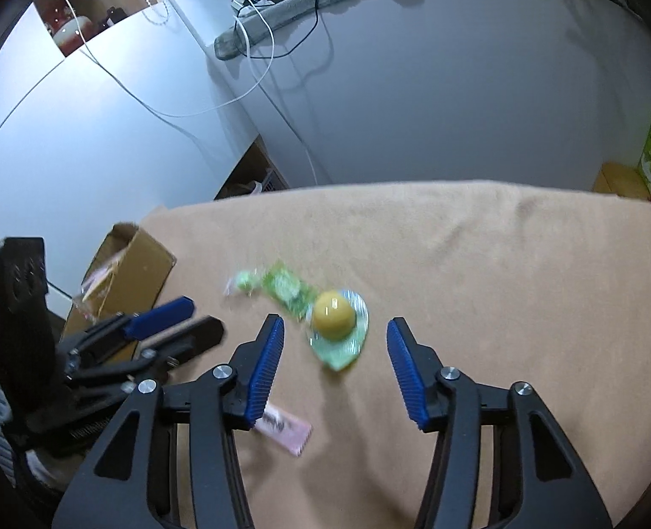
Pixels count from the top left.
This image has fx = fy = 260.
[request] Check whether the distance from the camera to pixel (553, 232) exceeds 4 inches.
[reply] Yes.
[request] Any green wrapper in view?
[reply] Yes.
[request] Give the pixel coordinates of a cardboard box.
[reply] (130, 272)
